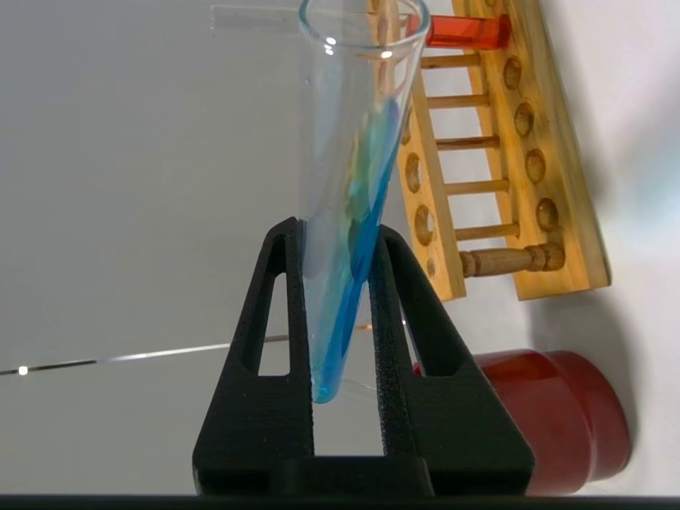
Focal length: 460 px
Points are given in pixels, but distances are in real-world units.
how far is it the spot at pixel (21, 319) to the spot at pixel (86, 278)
2.7 in.

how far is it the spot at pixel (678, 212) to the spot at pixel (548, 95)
3.7 in.

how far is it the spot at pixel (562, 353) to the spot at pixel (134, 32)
18.5 in.

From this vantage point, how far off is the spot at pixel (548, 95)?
10.5 in.

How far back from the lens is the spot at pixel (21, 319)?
15.4 in.

